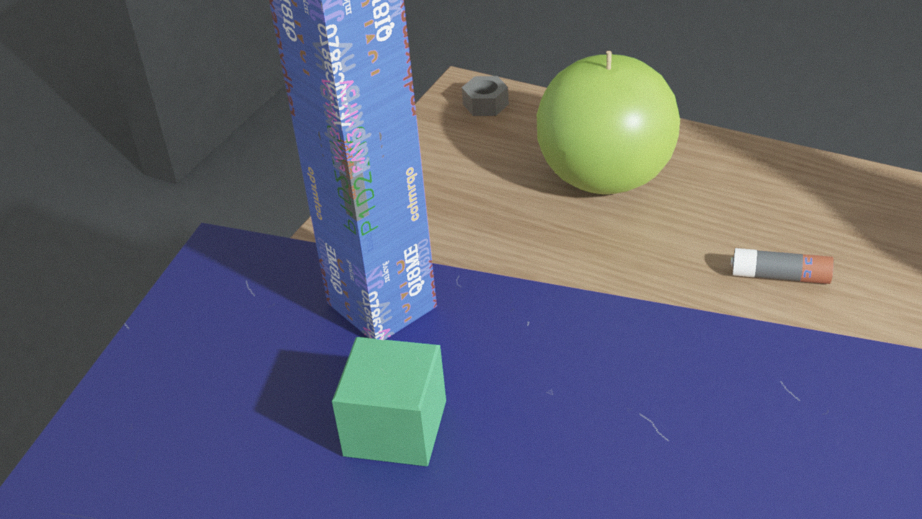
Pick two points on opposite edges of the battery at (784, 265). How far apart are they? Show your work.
Actual size ≈ 5.1 cm
Endpoints: (730, 261), (832, 270)
Size in the image = √((832 − 730)² + (270 − 261)²) = 102 px
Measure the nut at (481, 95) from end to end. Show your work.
Actual size ≈ 2.9 cm
Endpoints: (462, 95), (508, 95)
Size in the image = 508 − 462 = 46 px
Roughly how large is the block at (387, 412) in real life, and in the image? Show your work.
Actual size ≈ 5.4 cm
Endpoints: (381, 460), (396, 341)
Size in the image = √((396 − 381)² + (460 − 341)²) = 120 px
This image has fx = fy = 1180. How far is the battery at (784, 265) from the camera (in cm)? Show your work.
Depth = focal length × actual size ÷ size in the image = 1180 × 5.1 ÷ 102 = 59.0 cm
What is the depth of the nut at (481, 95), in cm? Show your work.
Depth = focal length × actual size ÷ size in the image = 1180 × 2.9 ÷ 46 = 74.4 cm
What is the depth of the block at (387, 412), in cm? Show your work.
Depth = focal length × actual size ÷ size in the image = 1180 × 5.4 ÷ 120 = 53.1 cm
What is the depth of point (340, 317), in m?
0.615
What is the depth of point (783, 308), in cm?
60.1
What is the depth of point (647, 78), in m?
0.642
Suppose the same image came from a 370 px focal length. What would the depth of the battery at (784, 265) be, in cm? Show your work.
Depth = focal length × actual size ÷ size in the image = 370 × 5.1 ÷ 102 = 18.5 cm
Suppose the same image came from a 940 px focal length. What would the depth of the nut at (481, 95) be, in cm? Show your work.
Depth = focal length × actual size ÷ size in the image = 940 × 2.9 ÷ 46 = 59.3 cm
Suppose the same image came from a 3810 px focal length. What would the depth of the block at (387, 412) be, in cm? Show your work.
Depth = focal length × actual size ÷ size in the image = 3810 × 5.4 ÷ 120 = 171.4 cm
